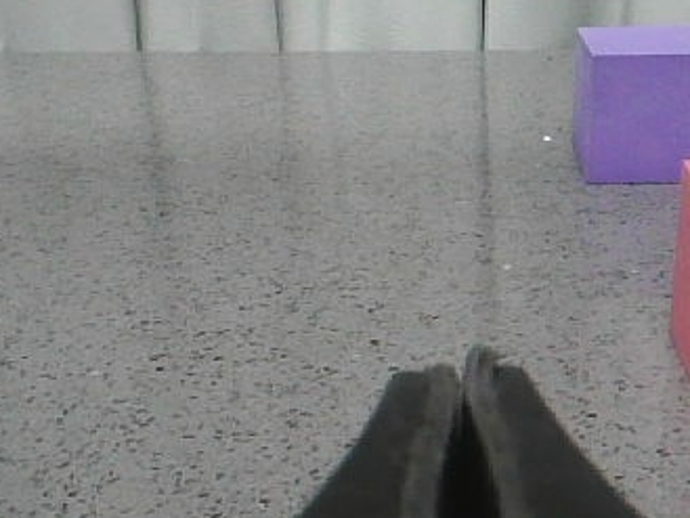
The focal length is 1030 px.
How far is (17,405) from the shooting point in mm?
312

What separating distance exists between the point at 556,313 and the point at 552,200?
0.11 metres

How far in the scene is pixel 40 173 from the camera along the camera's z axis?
49.4 cm

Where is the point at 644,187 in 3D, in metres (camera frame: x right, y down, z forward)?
(0.135, -0.032, 0.455)

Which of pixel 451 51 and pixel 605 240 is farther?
pixel 451 51

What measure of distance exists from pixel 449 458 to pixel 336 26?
652 mm

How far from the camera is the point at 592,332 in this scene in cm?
33.5

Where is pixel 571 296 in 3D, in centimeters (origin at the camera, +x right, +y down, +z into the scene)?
(8.0, 1.4, 36.0)

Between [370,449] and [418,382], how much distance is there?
1.7cm

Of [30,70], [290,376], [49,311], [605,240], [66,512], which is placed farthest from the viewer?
[30,70]

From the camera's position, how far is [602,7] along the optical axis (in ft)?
2.30

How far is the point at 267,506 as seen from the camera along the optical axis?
26.3cm

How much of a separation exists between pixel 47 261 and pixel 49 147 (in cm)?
14.3

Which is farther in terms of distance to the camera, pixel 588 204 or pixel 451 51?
pixel 451 51

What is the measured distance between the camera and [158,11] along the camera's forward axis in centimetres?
73.2

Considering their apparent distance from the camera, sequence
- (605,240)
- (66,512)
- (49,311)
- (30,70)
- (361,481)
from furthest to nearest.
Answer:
1. (30,70)
2. (605,240)
3. (49,311)
4. (66,512)
5. (361,481)

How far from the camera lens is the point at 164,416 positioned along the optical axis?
0.30 metres

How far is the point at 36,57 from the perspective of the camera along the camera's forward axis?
0.71 m

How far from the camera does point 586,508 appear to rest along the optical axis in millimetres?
80

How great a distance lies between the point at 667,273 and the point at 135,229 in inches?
8.36

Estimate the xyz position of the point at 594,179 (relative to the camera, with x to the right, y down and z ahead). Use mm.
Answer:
(112, -36, 457)

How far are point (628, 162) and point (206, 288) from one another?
19.8 centimetres

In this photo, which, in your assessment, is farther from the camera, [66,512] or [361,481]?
[66,512]
